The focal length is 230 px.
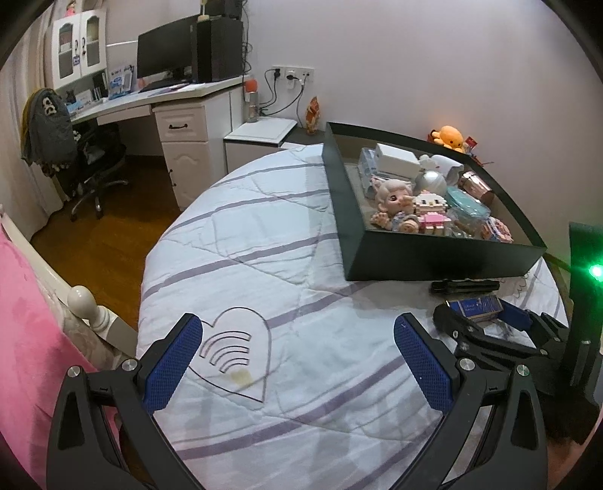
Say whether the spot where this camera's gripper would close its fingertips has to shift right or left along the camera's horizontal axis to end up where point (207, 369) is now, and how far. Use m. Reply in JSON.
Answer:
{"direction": "left", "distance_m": 0.056}

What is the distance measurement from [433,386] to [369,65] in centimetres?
140.6

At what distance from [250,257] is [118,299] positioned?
1.08 meters

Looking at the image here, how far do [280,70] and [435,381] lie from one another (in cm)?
146.8

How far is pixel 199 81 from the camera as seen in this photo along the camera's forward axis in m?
0.87

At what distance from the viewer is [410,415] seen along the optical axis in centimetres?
10.9

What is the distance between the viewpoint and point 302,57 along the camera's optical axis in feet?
3.21

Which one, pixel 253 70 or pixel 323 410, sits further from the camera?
pixel 253 70

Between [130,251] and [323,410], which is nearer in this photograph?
[323,410]

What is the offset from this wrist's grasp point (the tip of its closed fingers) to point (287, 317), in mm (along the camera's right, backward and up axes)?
(-6, -26, -14)

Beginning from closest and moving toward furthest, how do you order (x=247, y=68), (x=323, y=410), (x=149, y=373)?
(x=149, y=373) → (x=323, y=410) → (x=247, y=68)

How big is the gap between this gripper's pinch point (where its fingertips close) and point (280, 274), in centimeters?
5.4

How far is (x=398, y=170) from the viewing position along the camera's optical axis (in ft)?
0.80

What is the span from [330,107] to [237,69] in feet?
1.92

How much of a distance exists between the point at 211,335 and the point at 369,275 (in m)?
0.13

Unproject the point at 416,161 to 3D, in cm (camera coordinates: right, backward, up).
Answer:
(14.3, -23.6, 10.3)

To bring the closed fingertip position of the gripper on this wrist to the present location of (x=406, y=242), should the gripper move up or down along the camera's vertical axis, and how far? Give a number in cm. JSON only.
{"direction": "up", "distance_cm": 3.9}

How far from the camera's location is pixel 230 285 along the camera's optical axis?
0.557 ft

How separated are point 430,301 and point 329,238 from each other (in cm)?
10.9

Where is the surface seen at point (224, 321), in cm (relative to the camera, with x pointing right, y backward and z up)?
(-4.9, -14.9, -5.0)

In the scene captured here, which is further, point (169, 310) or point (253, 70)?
point (253, 70)

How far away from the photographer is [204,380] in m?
0.12

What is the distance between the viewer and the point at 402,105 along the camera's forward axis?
41.24 inches

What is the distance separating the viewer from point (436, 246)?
153mm

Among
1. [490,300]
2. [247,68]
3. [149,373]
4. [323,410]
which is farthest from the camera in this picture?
[247,68]

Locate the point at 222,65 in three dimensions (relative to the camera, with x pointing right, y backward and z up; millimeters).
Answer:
(-371, -854, 918)

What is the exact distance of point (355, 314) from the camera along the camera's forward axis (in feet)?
0.53
